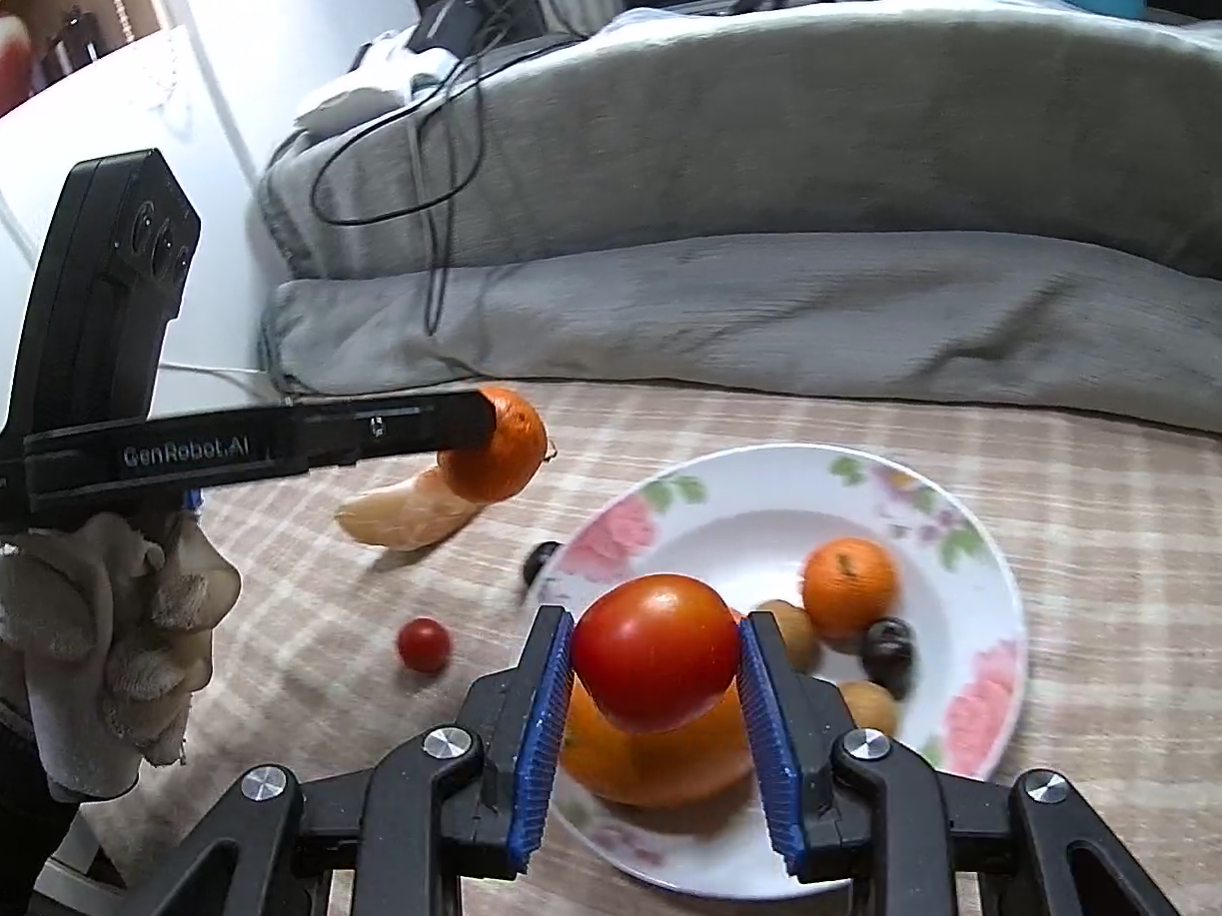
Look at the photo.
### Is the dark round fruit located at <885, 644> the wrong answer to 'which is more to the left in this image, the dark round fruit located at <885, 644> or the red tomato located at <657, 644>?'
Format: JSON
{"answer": "yes"}

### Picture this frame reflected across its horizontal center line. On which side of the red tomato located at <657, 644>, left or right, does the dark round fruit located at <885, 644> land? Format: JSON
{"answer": "right"}

